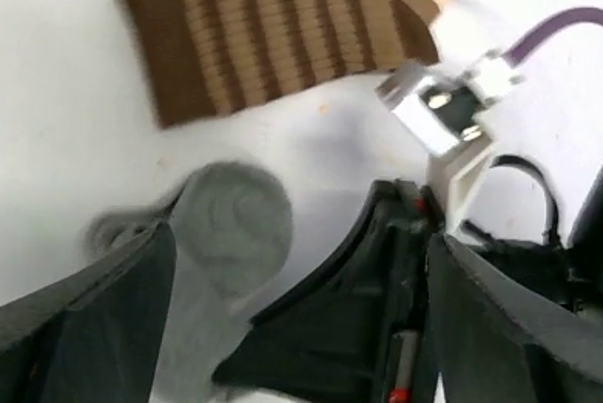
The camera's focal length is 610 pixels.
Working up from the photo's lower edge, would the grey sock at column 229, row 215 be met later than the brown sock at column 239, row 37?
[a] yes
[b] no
[b]
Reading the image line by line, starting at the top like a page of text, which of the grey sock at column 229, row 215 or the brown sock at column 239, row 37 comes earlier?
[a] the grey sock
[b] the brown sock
[b]
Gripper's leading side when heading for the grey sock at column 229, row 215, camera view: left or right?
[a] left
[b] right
[a]
